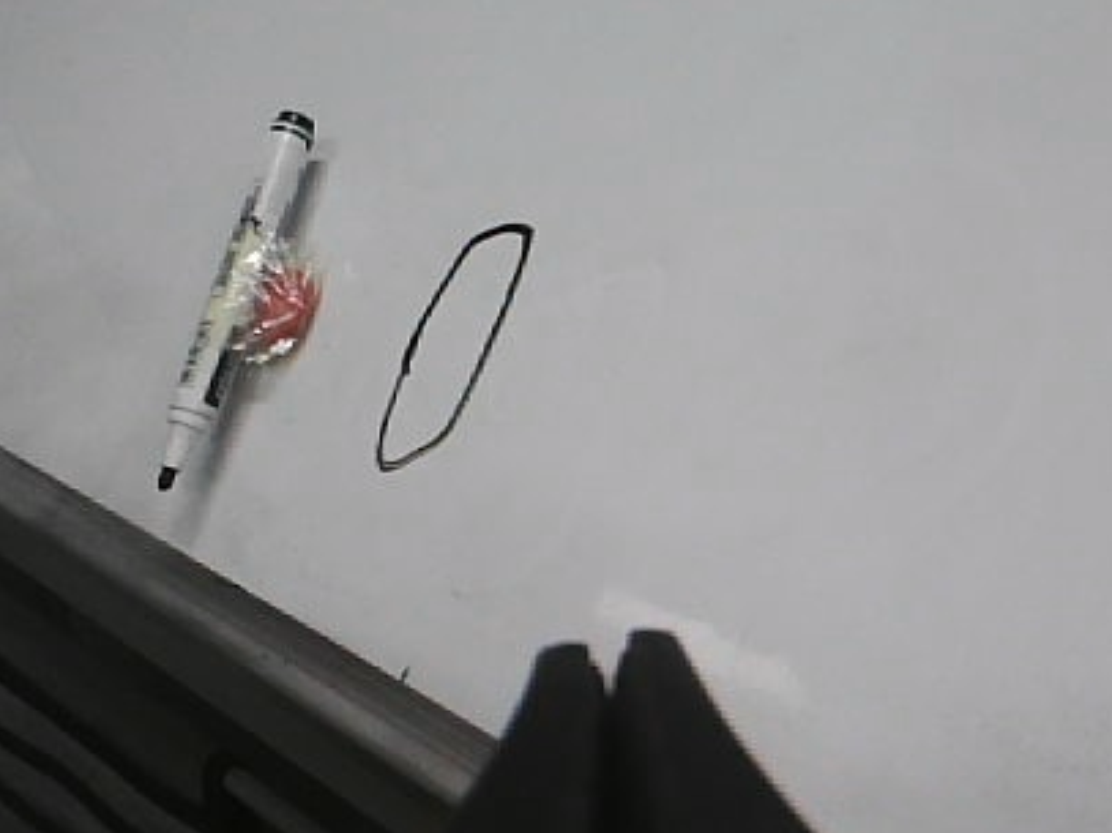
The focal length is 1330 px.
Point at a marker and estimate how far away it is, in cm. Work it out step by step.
Location: (211, 361)
Edge pixels: (165, 491), (302, 116)
Size in pixels = √((302 - 165)² + (491 - 116)²) = 399 px
Actual size ≈ 13.7 cm
Depth = focal length × actual size / size in pixels = 1330 × 13.7 / 399 = 45.7 cm
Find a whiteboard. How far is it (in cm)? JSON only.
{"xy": [976, 129], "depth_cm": 33.2}
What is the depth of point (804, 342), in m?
0.34
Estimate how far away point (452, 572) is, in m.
0.38
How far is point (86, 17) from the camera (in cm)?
61.8
